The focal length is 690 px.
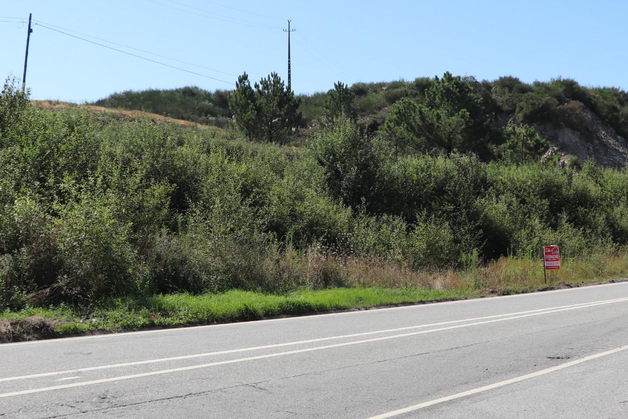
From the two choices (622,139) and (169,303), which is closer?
(169,303)

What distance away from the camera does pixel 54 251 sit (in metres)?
14.0

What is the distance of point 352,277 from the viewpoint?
1961cm

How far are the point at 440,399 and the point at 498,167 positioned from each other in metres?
33.5

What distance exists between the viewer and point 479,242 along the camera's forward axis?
3224cm

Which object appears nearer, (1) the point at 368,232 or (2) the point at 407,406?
(2) the point at 407,406

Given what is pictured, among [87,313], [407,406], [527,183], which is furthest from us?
[527,183]

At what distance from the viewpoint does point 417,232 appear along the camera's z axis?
2661cm

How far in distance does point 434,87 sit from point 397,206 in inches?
793

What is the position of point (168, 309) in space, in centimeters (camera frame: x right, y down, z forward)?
(-275, 188, 1325)

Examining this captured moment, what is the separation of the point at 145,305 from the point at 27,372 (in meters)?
5.30

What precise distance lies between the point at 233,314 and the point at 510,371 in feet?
20.8

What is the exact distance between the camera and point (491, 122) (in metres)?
51.2

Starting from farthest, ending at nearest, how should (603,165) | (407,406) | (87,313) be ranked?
(603,165), (87,313), (407,406)

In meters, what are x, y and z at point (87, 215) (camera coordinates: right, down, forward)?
(-4.81, 0.13, 14.95)

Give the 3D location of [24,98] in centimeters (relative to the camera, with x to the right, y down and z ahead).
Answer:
(-952, -365, 2307)

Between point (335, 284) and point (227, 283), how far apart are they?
3.57 m

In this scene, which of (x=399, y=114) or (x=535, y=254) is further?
(x=399, y=114)

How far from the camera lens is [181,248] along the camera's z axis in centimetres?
1665

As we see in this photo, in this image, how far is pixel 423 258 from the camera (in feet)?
84.6

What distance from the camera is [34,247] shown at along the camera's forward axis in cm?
1397

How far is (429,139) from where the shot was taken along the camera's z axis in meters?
48.2

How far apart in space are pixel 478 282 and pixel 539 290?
5.96 feet
